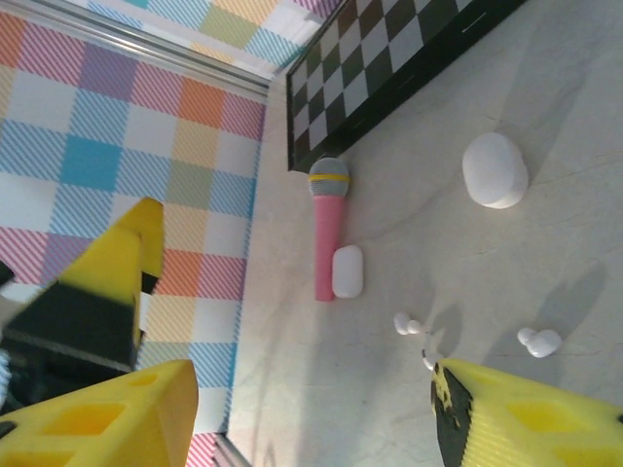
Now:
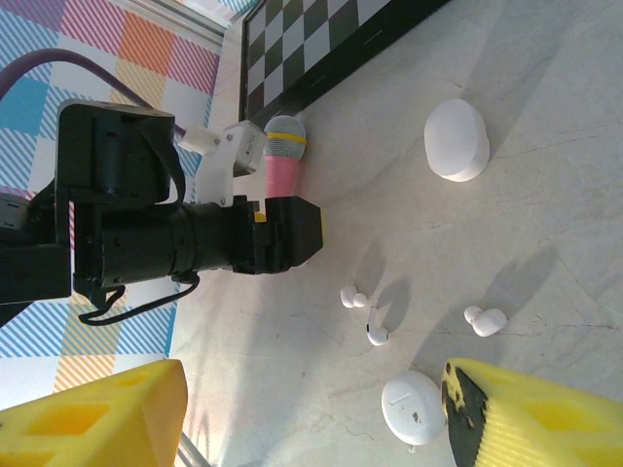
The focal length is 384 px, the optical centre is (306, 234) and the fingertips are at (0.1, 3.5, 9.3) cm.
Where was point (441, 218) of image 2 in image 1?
[486, 244]
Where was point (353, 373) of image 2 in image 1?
[413, 399]
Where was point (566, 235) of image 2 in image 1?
[613, 254]
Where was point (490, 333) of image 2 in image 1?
[545, 354]
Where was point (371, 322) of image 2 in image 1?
[426, 348]
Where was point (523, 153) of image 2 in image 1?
[561, 177]
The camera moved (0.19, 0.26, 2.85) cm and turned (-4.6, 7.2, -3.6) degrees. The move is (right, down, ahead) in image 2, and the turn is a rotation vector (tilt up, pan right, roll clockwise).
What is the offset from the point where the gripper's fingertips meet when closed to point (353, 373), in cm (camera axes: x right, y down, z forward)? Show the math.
Same point in image 1: (413, 399)
Lens distortion: small
Without the rotation = (413, 399) rotated by (4.6, -7.2, 3.6) degrees = (351, 365)
Parallax in y = 365 - 373 = -8 px, too small to triangulate
Depth ≈ 34.0 cm
Right of the camera = (x - centre x) · depth / focal length = (353 - 306) · 34.0 / 384 = 4.2 cm
Down from the camera = (y - centre y) · depth / focal length = (373 - 234) · 34.0 / 384 = 12.3 cm
Offset = (right, down, depth) - fingertips = (4.2, 12.3, 34.0) - (0.1, 3.5, 9.3) = (4.1, 8.8, 24.7) cm
Is that point where the fingertips would close? no
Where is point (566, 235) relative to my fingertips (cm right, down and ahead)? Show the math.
Same point in image 1: (613, 254)
Lens distortion: small
Without the rotation = (613, 254) rotated by (4.6, -7.2, 3.6) degrees = (539, 239)
Parallax in x = 539 - 566 = -27 px
Pixels from centre = 539 - 306 = 233 px
Depth = (focal length · move right - pixels from centre · move ahead) / parallax = (384 · 0.19 - 233 · 2.85) / (-27) = (72.96 - 664.05) / (-27) = -591.09 / (-27) = 21.9 cm
Right of the camera ≈ 15.0 cm
Down from the camera ≈ 0.1 cm
Offset = (right, down, depth) - fingertips = (15.0, 0.1, 21.9) - (0.1, 3.5, 9.3) = (14.9, -3.4, 12.6) cm
Is that point where the fingertips would close? no
